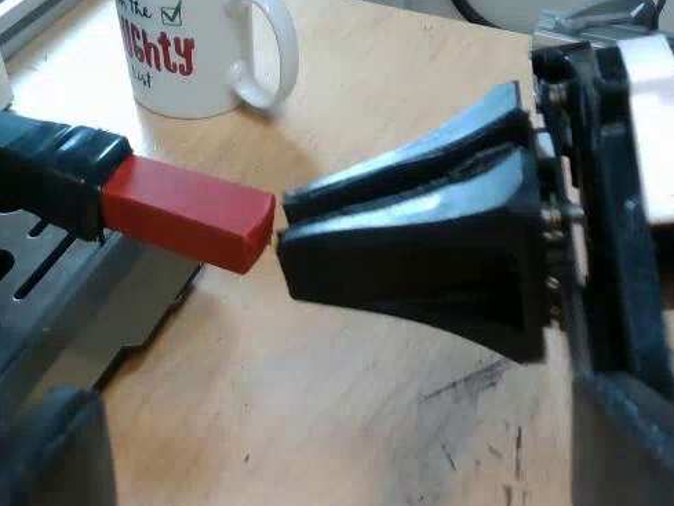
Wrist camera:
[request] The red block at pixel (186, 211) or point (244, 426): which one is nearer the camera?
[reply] The red block at pixel (186, 211) is the nearer one.
